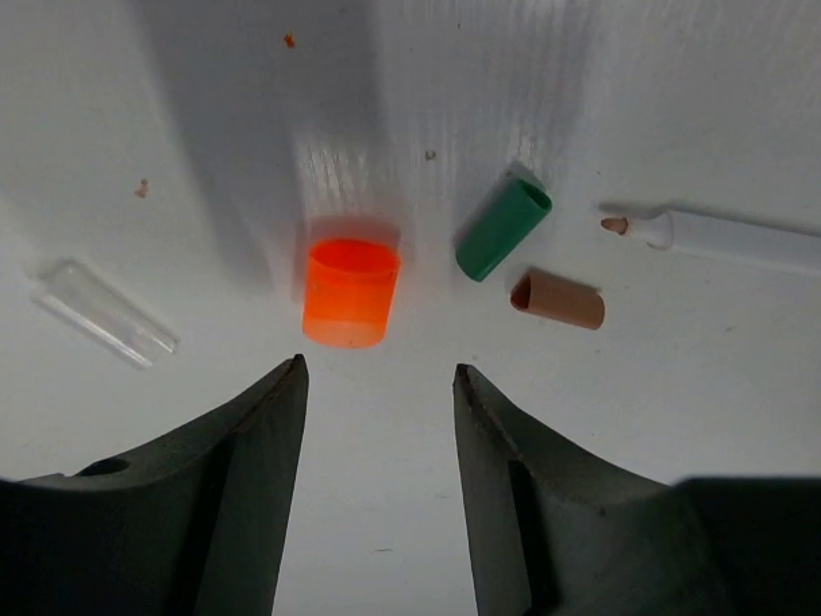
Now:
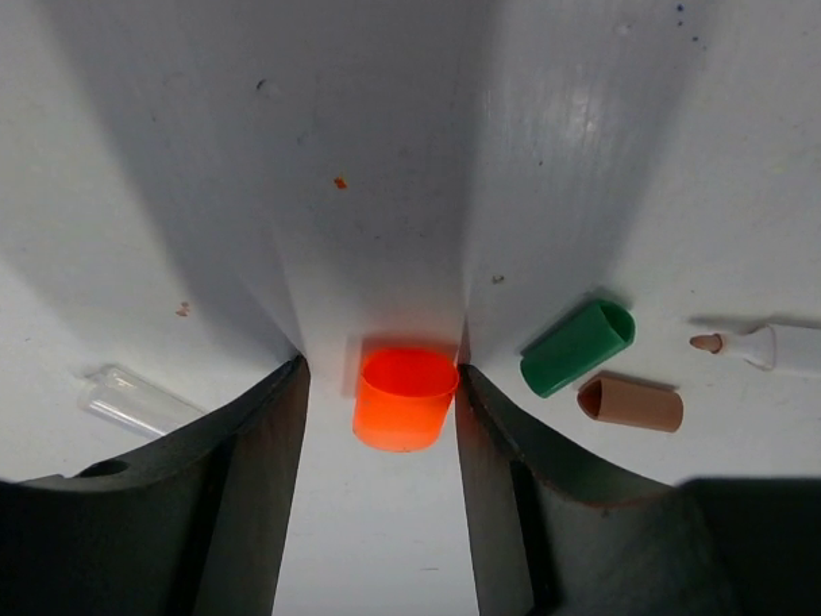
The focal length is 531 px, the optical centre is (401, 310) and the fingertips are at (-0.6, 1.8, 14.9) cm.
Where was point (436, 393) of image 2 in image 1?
[381, 271]
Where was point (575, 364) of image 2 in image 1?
[502, 245]
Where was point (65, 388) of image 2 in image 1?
[19, 292]
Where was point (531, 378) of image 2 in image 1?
[464, 263]
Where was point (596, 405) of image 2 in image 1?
[525, 299]
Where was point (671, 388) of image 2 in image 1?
[592, 290]
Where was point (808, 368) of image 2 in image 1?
[700, 246]
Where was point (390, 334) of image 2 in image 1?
[337, 218]
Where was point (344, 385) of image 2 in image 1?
[294, 283]
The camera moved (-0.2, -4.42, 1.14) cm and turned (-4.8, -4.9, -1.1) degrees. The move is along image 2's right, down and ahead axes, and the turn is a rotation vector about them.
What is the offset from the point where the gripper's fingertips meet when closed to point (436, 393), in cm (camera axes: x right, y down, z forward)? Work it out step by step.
Match in image 1: (381, 271)
Lens distortion: small
Corrected for the turn = (381, 271) rotated by (4.8, 4.9, 1.1) degrees = (428, 226)
Parallax in y = 226 - 393 = -167 px
Pixels from centre = 226 - 310 = -84 px
Depth = (focal length * move down - pixels from centre * move ahead) / parallax = (531 * (-4.42) - (-84) * 1.14) / (-167) = (-2347.02 - (-95.76)) / (-167) = -2251.26 / (-167) = 13.5 cm
Right of the camera = (x - centre x) * depth / focal length = (436 - 401) * 13.5 / 531 = 0.9 cm
Down from the camera = (y - centre y) * depth / focal length = (393 - 310) * 13.5 / 531 = 2.1 cm
From the fingertips = (right, down, depth) - fingertips = (0.9, 2.1, 13.5) - (-0.6, 1.8, 14.9) = (1.5, 0.3, -1.4) cm
Between the fingers? yes
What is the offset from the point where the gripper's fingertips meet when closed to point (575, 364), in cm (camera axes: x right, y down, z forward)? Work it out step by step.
Match in image 1: (502, 245)
Lens distortion: small
Corrected for the turn = (502, 245) rotated by (4.8, 4.9, 1.1) degrees = (553, 200)
Parallax in y = 200 - 364 = -164 px
Pixels from centre = 200 - 310 = -110 px
Depth = (focal length * move down - pixels from centre * move ahead) / parallax = (531 * (-4.42) - (-110) * 1.14) / (-164) = (-2347.02 - (-125.4)) / (-164) = -2221.62 / (-164) = 13.5 cm
Right of the camera = (x - centre x) * depth / focal length = (575 - 401) * 13.5 / 531 = 4.4 cm
Down from the camera = (y - centre y) * depth / focal length = (364 - 310) * 13.5 / 531 = 1.4 cm
From the fingertips = (right, down, depth) - fingertips = (4.4, 1.4, 13.5) - (-0.6, 1.8, 14.9) = (5.0, -0.4, -1.4) cm
Between the fingers? no
